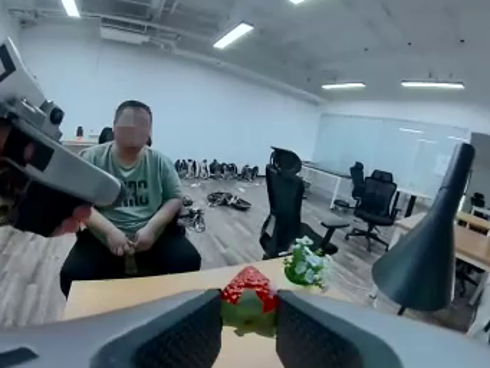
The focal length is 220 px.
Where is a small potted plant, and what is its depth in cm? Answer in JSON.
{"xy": [305, 265], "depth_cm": 56.7}
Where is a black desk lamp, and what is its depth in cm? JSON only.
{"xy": [414, 273], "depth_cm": 26.2}
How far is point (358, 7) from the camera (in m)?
2.646
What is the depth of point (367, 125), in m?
5.093
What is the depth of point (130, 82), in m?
4.021
